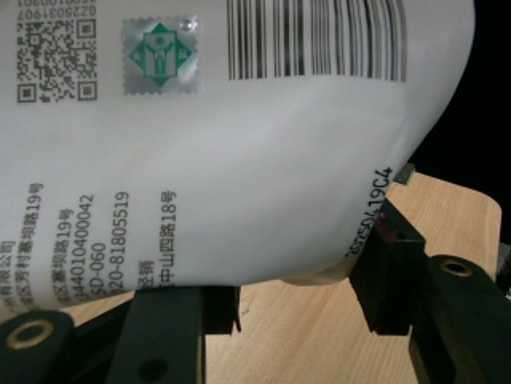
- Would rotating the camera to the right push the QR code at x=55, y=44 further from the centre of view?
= yes
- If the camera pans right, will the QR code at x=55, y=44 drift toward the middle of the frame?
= no
